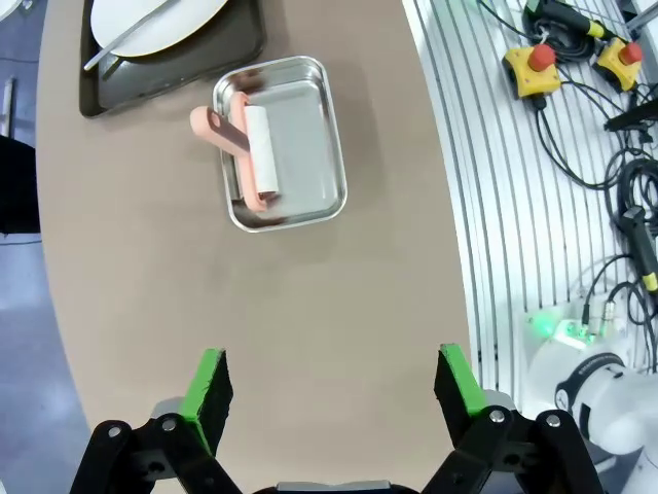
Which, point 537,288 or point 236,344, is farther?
point 537,288

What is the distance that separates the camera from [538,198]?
558 millimetres

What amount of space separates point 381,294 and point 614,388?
1.113ft

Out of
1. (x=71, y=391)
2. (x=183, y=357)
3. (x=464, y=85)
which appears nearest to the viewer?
(x=183, y=357)

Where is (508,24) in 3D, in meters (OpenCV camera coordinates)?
(0.325, -0.411, 0.528)

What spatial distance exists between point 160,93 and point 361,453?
1.824 ft

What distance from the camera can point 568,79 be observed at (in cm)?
53.2

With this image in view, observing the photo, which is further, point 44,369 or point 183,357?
point 44,369

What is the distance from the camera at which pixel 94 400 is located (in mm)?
480

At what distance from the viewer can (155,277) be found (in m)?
0.46

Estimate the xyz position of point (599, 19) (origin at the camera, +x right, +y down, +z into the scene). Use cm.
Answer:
(57.2, -49.1, 51.7)

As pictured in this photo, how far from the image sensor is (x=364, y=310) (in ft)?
1.45

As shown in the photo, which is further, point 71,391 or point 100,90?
point 71,391

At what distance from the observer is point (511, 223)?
56.4 cm

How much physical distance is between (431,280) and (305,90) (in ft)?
0.90

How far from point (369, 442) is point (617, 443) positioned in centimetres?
33.4

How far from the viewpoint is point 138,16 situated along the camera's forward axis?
417 millimetres

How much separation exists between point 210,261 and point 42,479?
7.921ft

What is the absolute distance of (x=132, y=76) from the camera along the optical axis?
0.44 m

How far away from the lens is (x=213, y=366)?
12.5 cm

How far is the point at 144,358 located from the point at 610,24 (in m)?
1.07

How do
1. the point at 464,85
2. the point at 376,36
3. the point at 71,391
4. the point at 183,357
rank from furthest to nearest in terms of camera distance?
the point at 71,391
the point at 464,85
the point at 183,357
the point at 376,36

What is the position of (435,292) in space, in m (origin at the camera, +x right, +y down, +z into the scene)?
(0.129, 0.048, 0.433)
